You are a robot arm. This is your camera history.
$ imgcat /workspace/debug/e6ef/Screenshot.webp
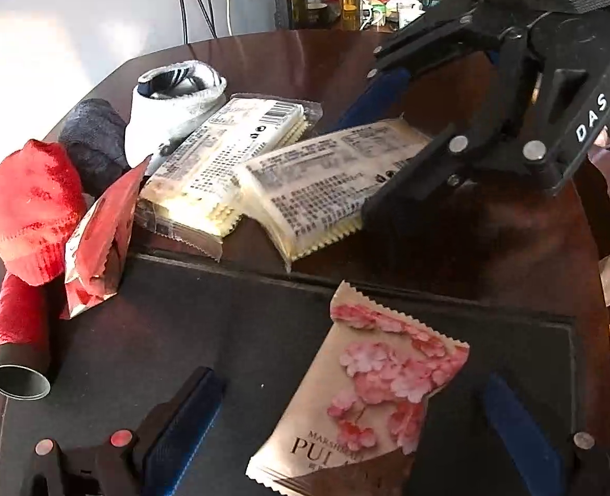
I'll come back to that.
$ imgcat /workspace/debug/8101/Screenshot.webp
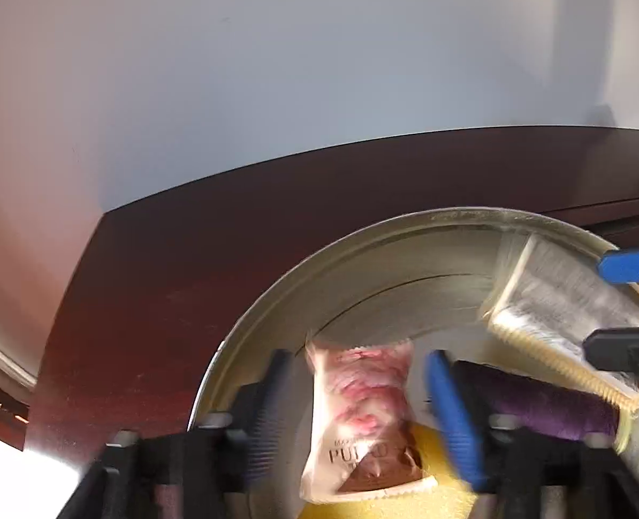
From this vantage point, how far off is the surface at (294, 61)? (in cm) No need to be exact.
29 cm
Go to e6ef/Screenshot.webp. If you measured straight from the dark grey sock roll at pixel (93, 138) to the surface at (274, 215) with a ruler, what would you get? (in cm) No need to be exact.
13 cm
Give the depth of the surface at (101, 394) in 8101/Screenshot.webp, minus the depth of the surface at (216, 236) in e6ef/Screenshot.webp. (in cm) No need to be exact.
7 cm
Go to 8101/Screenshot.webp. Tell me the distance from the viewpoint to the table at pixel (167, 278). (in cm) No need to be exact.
29 cm
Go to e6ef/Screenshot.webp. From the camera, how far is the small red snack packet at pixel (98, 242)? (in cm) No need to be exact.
11 cm
